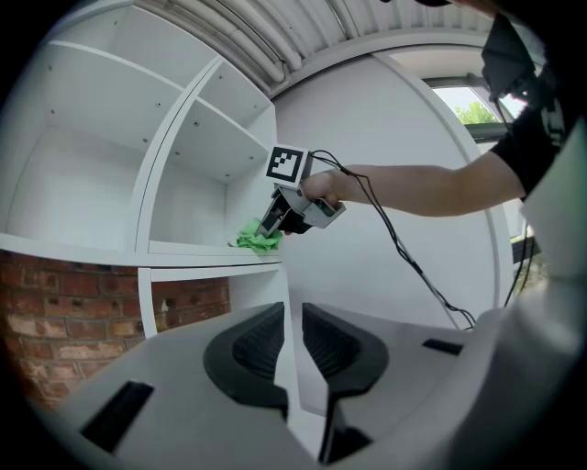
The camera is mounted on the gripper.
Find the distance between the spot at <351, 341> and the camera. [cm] 5.5
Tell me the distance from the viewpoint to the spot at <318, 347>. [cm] 8.3
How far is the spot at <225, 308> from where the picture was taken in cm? 47.5
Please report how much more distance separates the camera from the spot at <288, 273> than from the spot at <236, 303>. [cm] 31.2
